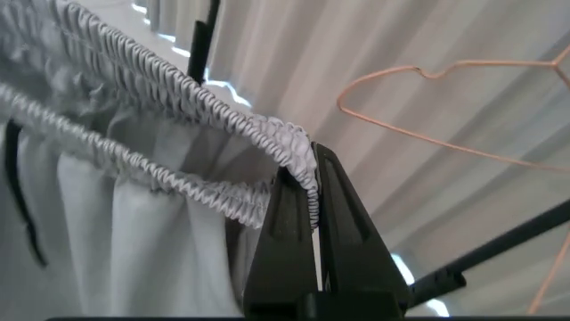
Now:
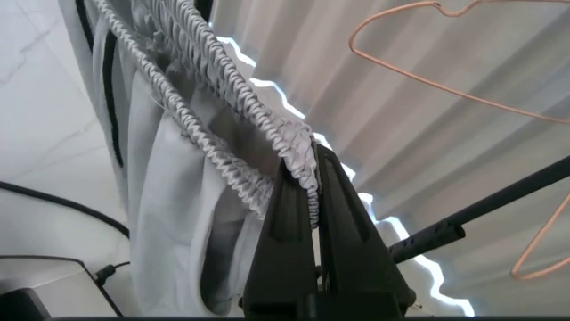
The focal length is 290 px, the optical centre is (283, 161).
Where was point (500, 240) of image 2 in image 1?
[504, 278]
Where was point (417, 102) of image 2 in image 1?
[408, 141]
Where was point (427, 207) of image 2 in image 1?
[426, 245]
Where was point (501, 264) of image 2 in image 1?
[508, 304]
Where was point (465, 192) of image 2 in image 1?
[463, 229]
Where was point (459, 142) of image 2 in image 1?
[452, 179]
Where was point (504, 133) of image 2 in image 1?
[495, 170]
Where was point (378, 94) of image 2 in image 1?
[370, 133]
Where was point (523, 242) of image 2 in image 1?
[527, 280]
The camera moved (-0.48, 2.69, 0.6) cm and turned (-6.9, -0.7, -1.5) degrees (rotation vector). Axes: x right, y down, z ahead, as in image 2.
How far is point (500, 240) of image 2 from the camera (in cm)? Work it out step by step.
Same point in image 1: (504, 278)
Lens distortion: small
Without the rotation = (504, 278) rotated by (6.9, 0.7, 1.5) degrees = (498, 245)
Disparity in y = 245 − 240 = 5 px, too small to triangulate
Depth ≈ 111.5 cm
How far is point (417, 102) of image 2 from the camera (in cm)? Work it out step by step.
Same point in image 1: (408, 141)
Lens distortion: small
Without the rotation = (408, 141) rotated by (6.9, 0.7, 1.5) degrees = (415, 109)
Disparity in y = 109 − 102 = 7 px, too small to triangulate
Depth ≈ 112.9 cm
